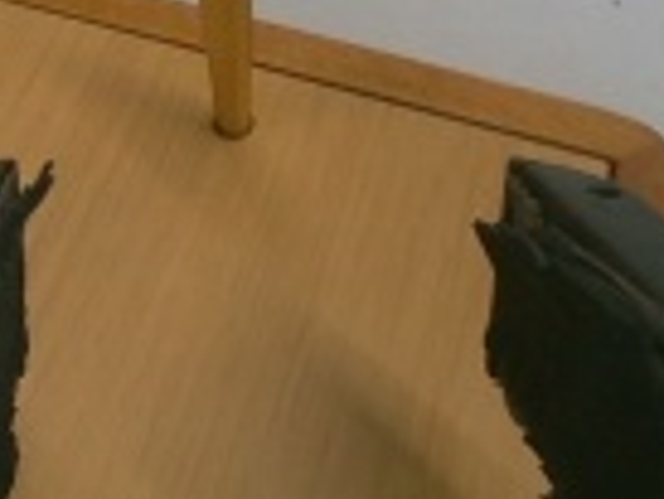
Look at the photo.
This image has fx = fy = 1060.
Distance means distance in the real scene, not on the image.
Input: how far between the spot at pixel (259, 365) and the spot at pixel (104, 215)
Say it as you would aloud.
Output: One inch
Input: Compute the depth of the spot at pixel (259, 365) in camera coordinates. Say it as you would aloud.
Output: Five inches
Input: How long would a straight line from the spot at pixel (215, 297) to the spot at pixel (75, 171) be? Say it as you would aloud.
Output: One inch
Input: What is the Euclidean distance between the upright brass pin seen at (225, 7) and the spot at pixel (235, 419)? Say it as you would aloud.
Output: Two inches
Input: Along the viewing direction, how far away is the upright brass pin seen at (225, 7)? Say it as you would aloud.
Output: Five inches
